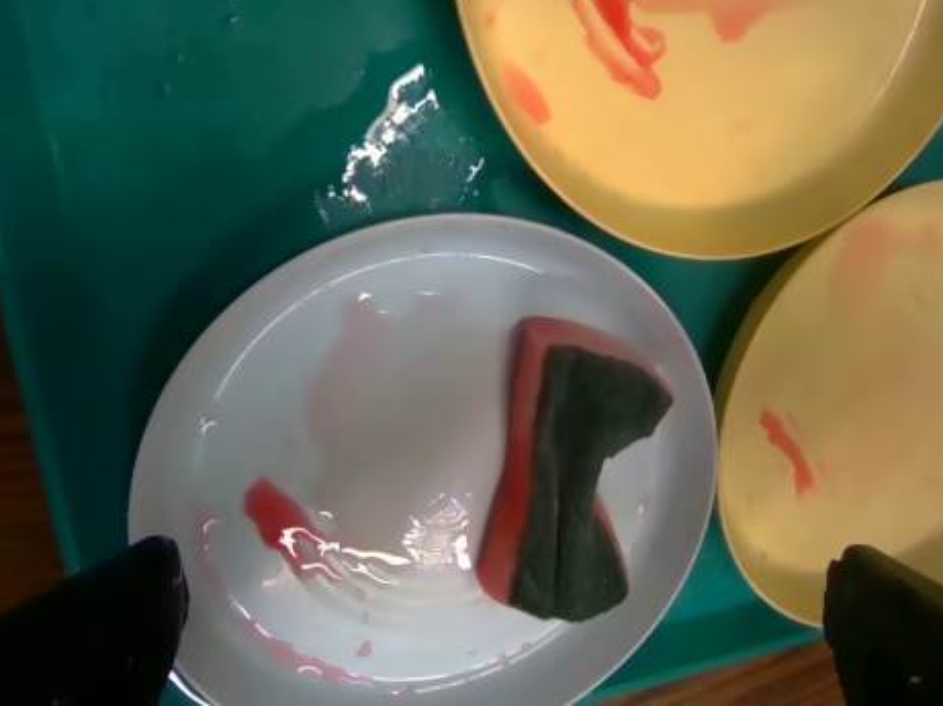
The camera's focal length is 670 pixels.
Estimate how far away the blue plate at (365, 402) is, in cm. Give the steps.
Real size: about 18.1 cm
Edge pixels: (136, 459), (714, 459)
Size in pixels = 714 - 136 = 578 px
Distance from the camera = focal length * real size / size in pixels = 670 * 18.1 / 578 = 21.0 cm
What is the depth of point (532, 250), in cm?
20.3
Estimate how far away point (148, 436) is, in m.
0.175
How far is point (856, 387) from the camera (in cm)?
26.9
